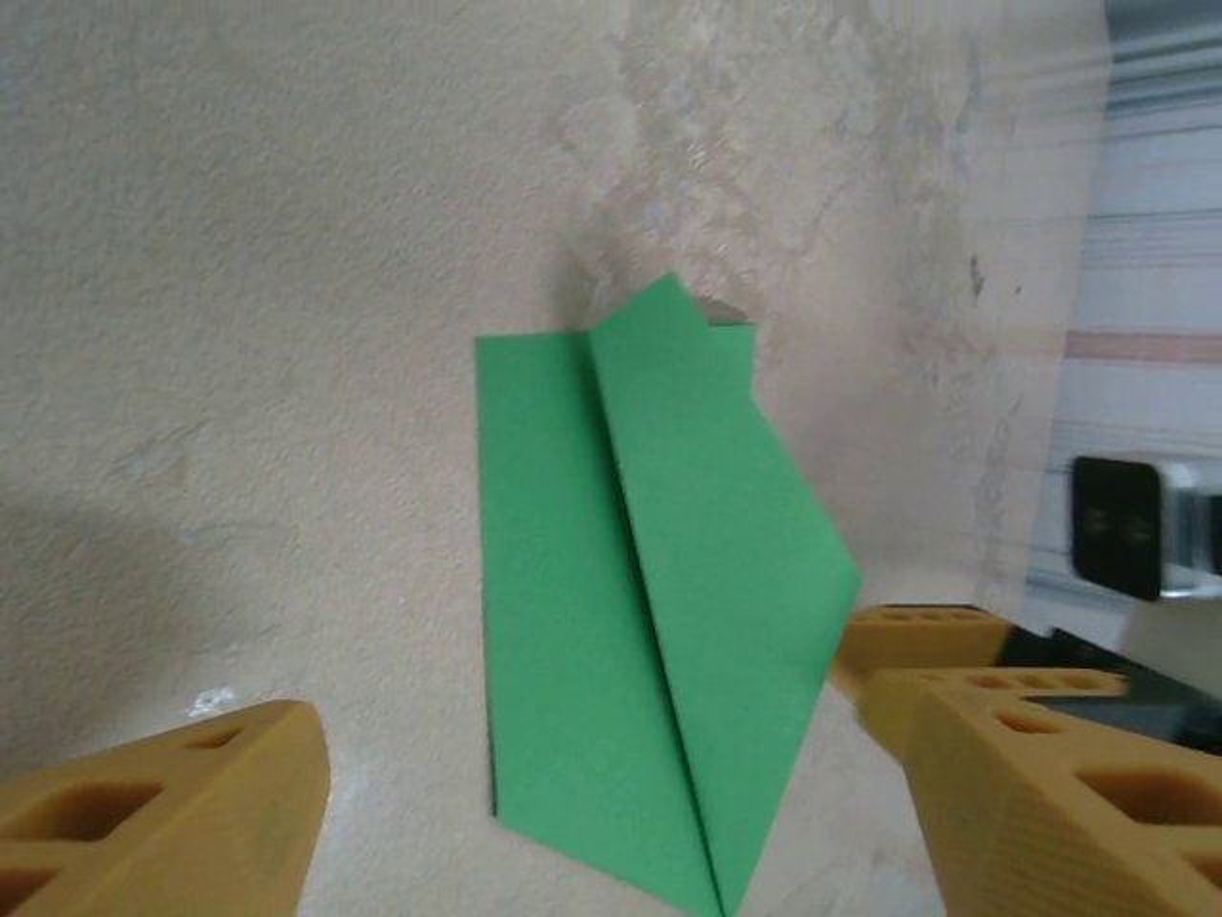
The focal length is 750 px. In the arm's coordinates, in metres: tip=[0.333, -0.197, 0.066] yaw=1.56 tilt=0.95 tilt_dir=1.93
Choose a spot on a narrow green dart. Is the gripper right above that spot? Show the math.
Narrow green dart: at (659, 612)
Going straight down, the gripper lands at: (370, 629)
Gap right in the picture ≈ 0.072 m
Gap up in the picture ≈ -0.016 m, after correcting for the viewing angle (in raw pixels, the point is above the landing spot)
Picture right, in the arm's axes = (cos(yaw), sin(yaw)) = (cos(1.56), sin(1.56)) = (0.011, 1.000)
Picture up, in the arm's axes = (-sin(yaw), cos(yaw)) = (-1.000, 0.011)
Move = gap right × picture right + gap up × picture up = 0.072 × (0.011, 1.000) + (-0.016) × (-1.000, 0.011) = (0.017, 0.072) m
Goal = tip + move = (0.333, -0.197) + (0.017, 0.072) = (0.350, -0.125) m
Length of the move = √(0.017² + 0.072²) = 0.074 m
Lined up (within 0.02 m)? 0.074 ≥ 0.02, so no
